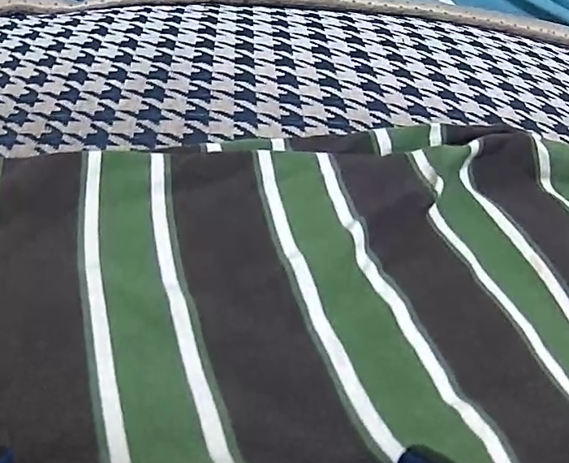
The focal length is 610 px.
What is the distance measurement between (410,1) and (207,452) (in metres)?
0.427

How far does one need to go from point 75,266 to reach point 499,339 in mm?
158

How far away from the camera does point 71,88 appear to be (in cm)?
32.9

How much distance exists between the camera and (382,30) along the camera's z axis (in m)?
0.428

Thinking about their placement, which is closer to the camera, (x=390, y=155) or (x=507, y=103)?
(x=390, y=155)

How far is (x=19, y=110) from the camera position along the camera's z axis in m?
0.312

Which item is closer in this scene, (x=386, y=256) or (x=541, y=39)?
(x=386, y=256)

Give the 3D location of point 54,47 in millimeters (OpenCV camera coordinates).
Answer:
(-150, -128, 371)

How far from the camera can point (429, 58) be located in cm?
39.9

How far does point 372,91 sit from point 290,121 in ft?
0.216

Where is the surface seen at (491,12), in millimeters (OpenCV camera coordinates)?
(187, -197, 490)

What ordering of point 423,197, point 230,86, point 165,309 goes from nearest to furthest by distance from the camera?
point 165,309 < point 423,197 < point 230,86

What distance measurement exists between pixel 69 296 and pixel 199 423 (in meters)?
0.069

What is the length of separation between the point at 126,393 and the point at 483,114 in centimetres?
27.5

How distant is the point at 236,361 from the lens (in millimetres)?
188

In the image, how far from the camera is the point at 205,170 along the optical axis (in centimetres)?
26.5

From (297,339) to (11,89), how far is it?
0.805 feet

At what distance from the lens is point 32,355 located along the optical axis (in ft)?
0.584

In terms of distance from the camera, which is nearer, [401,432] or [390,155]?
[401,432]

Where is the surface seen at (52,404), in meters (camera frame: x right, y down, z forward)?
(-0.070, 0.051, 0.166)

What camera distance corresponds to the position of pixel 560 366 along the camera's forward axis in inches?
7.84

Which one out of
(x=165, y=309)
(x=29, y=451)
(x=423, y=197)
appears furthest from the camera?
(x=423, y=197)

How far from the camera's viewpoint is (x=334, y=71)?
1.204 ft
